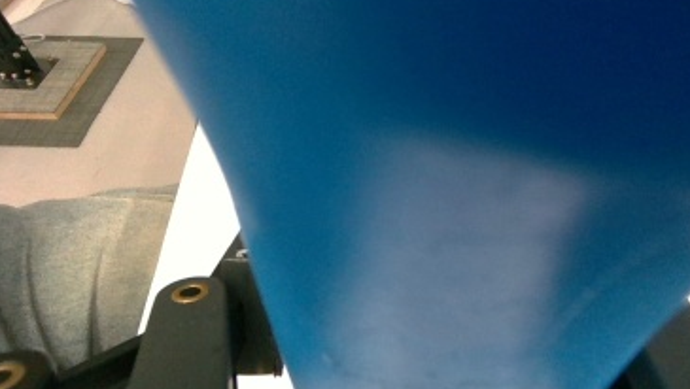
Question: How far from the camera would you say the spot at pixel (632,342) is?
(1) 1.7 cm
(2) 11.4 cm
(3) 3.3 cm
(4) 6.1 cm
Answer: 4

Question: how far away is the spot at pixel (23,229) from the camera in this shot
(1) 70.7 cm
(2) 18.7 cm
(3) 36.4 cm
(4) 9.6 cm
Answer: 3

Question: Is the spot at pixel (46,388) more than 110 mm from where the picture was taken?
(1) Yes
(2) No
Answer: 2

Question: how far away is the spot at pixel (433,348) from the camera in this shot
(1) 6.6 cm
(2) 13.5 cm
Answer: 1

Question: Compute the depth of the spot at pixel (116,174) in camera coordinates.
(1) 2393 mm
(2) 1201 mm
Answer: 2

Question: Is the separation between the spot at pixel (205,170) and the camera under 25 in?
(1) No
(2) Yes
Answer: 2

